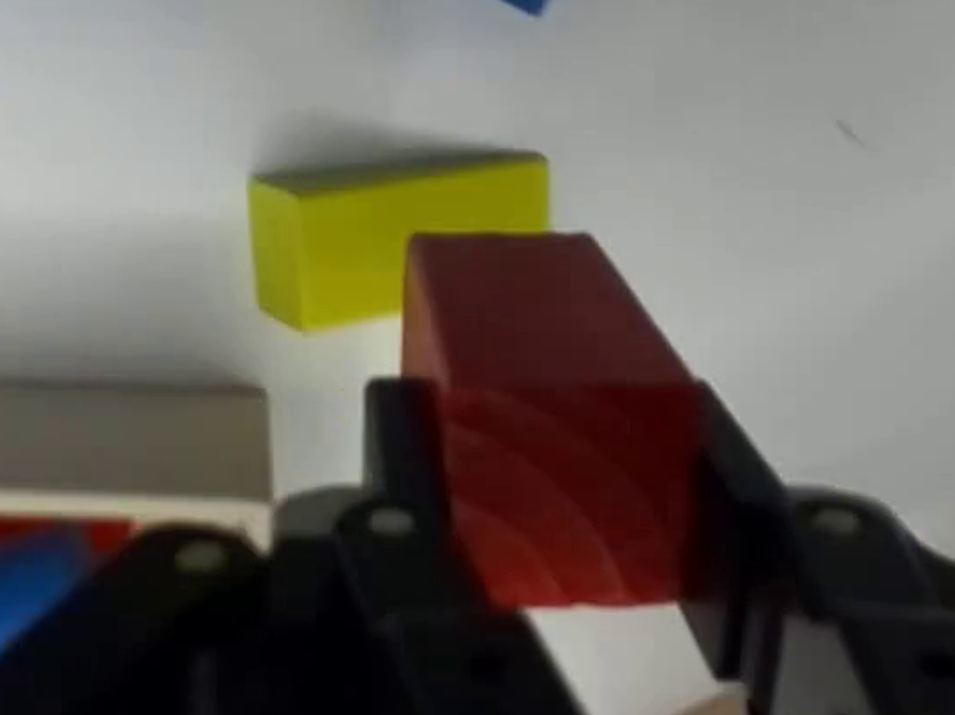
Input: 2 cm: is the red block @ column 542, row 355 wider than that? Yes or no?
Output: yes
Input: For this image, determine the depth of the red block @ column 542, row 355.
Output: 15 cm
